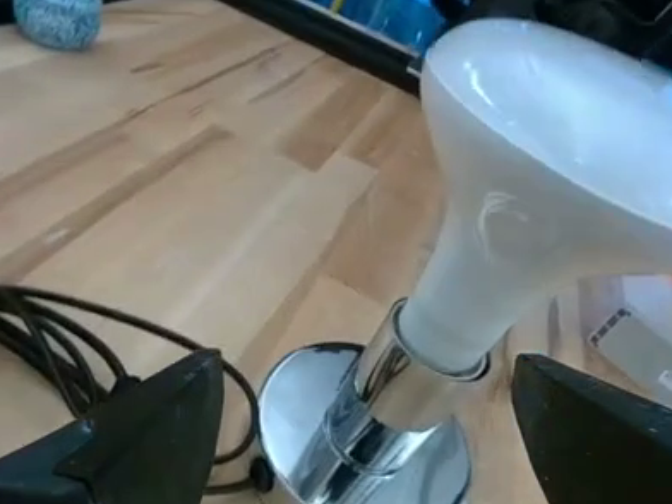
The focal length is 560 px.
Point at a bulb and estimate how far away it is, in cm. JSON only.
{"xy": [612, 182], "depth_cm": 11.1}
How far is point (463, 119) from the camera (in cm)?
12.2
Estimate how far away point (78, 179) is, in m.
0.30
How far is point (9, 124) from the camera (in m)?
0.32
